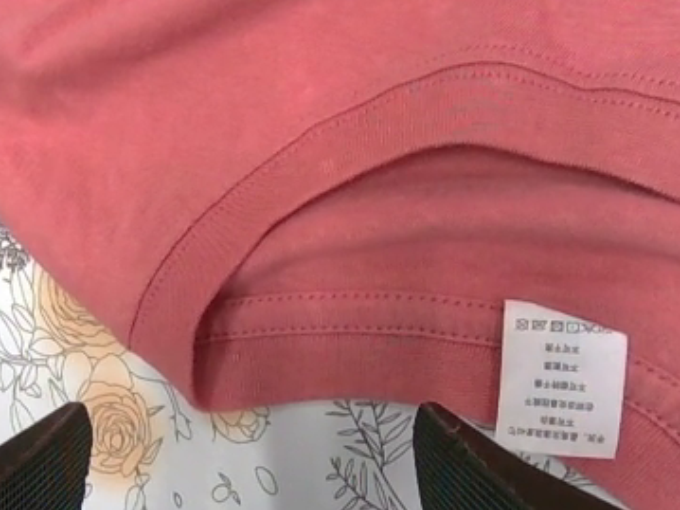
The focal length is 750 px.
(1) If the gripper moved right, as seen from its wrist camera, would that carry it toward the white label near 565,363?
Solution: Yes.
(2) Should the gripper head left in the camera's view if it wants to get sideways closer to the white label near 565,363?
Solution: No.
